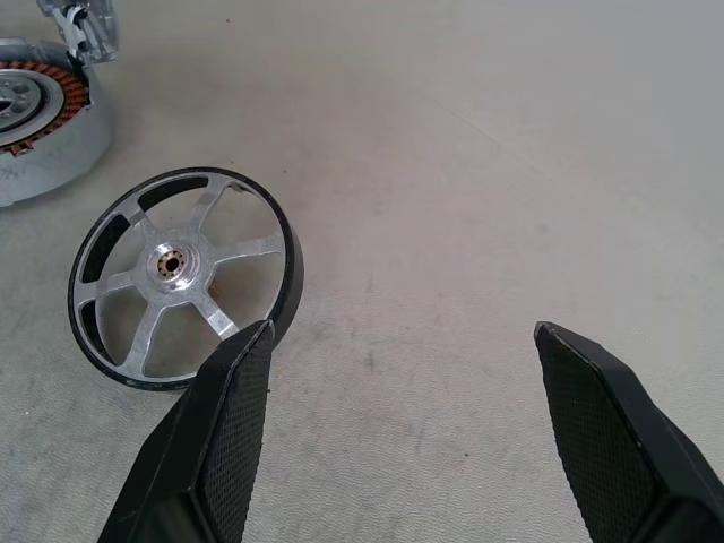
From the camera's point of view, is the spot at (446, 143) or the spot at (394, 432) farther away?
The spot at (446, 143) is deeper.
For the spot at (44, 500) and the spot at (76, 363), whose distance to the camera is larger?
I think the spot at (76, 363).
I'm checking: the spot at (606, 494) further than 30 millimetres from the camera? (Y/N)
Y
